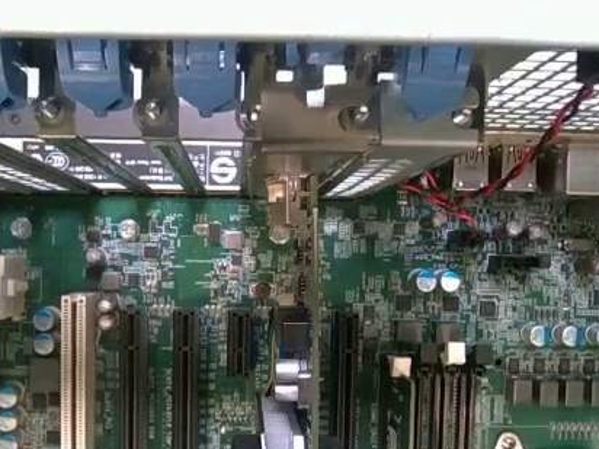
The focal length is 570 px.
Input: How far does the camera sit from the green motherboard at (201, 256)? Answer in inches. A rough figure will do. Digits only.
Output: 9
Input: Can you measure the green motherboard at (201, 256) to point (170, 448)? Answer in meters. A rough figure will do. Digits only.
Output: 0.08
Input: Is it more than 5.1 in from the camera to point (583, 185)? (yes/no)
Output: yes
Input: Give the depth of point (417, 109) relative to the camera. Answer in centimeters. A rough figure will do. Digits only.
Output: 11
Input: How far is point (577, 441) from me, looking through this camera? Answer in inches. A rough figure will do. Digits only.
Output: 9
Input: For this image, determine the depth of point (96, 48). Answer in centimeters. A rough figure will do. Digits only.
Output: 10
